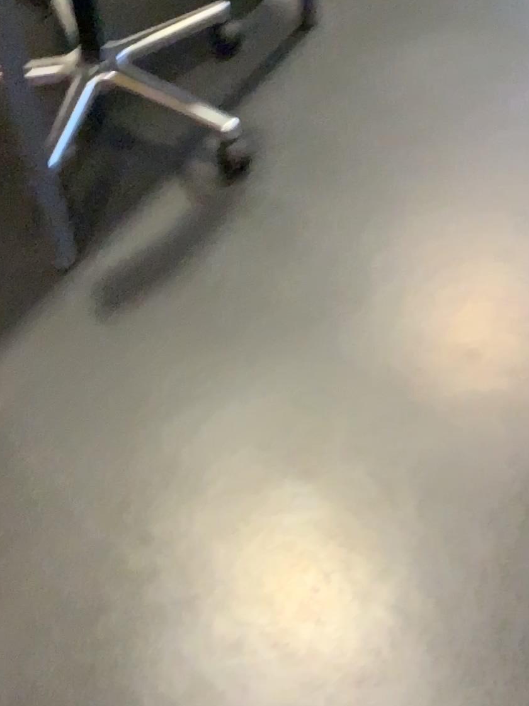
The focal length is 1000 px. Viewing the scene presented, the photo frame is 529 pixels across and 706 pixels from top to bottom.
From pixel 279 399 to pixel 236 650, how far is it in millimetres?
369

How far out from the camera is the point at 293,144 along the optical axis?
71.0 inches

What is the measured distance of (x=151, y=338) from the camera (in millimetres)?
1554

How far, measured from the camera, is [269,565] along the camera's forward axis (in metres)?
1.33

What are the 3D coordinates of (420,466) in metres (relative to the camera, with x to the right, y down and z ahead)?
(0.22, 0.16, 1.41)

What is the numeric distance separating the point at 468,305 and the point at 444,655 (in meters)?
0.55

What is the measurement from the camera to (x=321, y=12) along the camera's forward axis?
2039 mm

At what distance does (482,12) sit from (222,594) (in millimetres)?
1326

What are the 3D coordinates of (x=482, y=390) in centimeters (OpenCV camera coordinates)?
(32, 5, 148)

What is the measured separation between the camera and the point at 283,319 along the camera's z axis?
5.13 ft

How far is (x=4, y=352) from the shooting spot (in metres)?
1.54

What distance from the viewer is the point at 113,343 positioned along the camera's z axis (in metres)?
1.55

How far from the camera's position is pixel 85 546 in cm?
135

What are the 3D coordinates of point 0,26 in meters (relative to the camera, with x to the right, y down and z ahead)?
(-0.54, -0.67, 2.01)

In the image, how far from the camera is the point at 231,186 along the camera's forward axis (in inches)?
68.6
